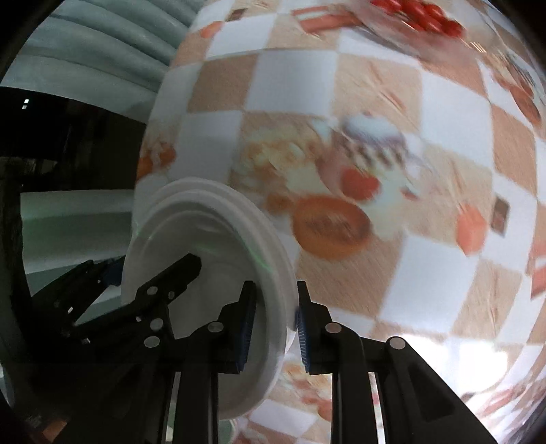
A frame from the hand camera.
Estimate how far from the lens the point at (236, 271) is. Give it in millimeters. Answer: ~147 millimeters
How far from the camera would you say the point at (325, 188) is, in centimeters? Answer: ~14.2 centimeters
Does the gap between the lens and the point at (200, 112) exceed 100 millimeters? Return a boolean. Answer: True
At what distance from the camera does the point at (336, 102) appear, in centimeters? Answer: ~13.1 centimeters
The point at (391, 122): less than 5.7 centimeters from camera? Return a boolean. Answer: False
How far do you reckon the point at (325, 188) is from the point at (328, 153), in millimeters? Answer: ~26 millimeters
